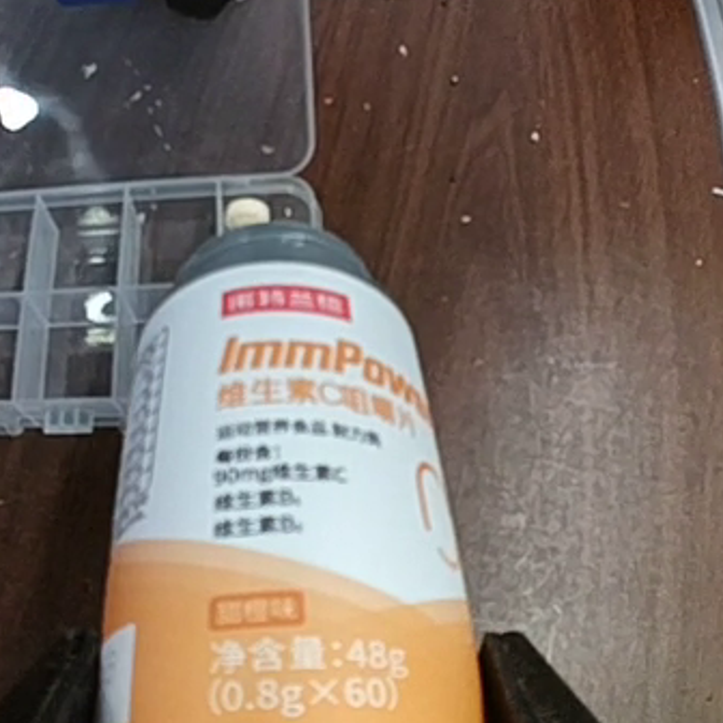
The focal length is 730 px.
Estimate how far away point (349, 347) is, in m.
0.104
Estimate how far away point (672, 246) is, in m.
0.203
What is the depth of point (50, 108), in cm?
19.8
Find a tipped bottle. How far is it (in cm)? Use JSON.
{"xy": [287, 495], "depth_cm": 8.3}
